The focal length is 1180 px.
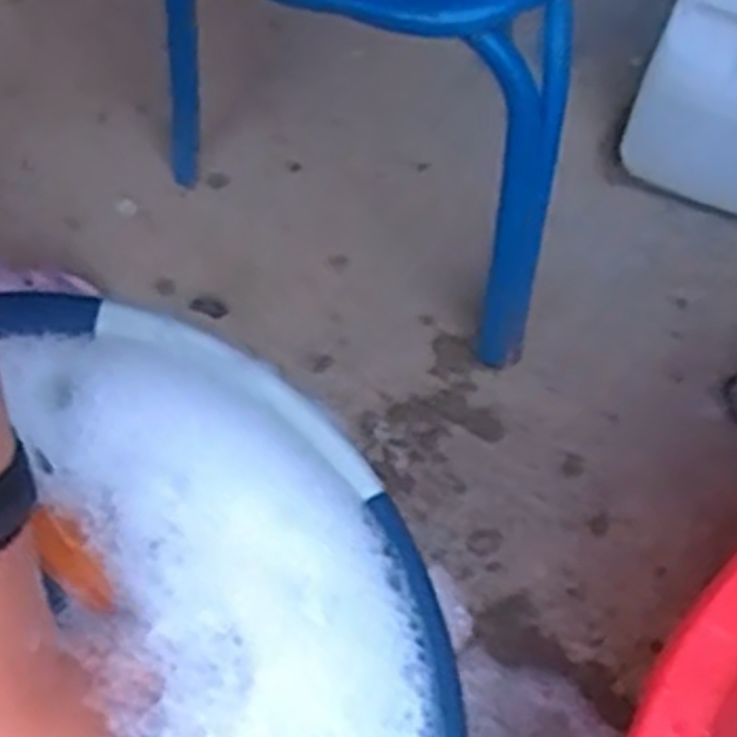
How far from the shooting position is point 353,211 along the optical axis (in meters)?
1.168

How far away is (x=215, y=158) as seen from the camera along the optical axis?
1210mm

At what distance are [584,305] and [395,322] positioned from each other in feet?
0.610

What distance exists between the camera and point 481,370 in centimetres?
110.7

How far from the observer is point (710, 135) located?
1.090 meters

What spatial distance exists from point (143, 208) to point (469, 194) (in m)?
0.326

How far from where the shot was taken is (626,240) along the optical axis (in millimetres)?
1187

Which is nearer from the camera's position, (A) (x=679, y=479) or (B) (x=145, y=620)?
(B) (x=145, y=620)

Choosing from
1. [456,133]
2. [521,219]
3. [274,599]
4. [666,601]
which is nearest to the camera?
[274,599]

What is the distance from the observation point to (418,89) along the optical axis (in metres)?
1.191

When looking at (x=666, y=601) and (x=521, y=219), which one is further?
(x=666, y=601)

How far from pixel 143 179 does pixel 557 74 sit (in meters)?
0.532

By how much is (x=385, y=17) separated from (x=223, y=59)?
524mm

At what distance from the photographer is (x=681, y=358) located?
1.146 m

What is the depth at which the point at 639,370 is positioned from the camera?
113.8 cm

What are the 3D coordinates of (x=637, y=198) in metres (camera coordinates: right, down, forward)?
(0.267, -0.173, 1.203)

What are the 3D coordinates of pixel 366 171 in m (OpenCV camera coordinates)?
(-0.002, -0.200, 1.182)

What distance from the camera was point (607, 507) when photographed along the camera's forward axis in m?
1.073

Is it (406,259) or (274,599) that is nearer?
(274,599)

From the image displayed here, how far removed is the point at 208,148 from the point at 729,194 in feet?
1.689

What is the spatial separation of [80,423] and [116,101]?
2.660 ft

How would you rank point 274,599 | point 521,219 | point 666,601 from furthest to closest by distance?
point 666,601
point 521,219
point 274,599

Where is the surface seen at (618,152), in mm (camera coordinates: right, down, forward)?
(250, -219, 1201)
